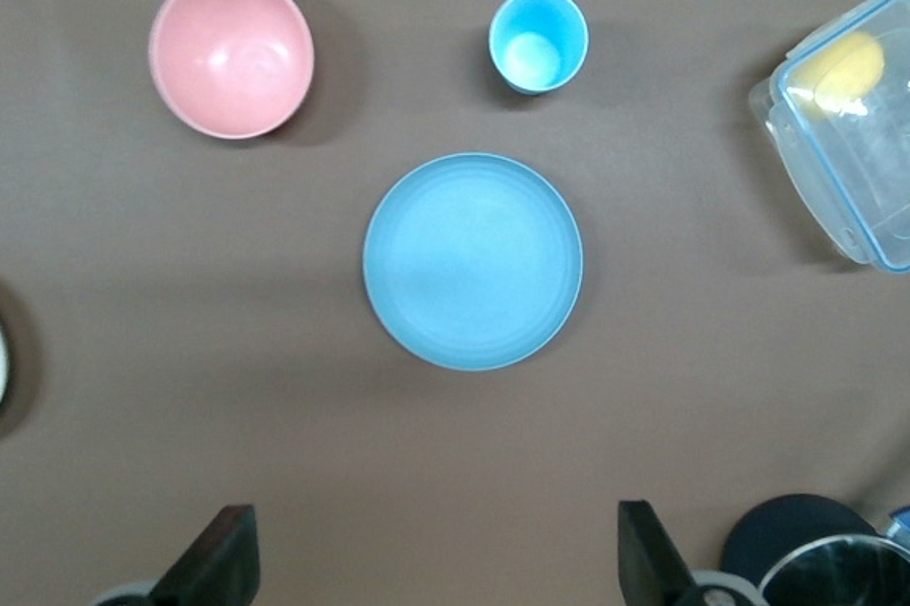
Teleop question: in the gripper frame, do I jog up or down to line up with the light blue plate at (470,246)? up
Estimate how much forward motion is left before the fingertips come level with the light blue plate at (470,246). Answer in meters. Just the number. 0.420
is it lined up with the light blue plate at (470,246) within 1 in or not No.
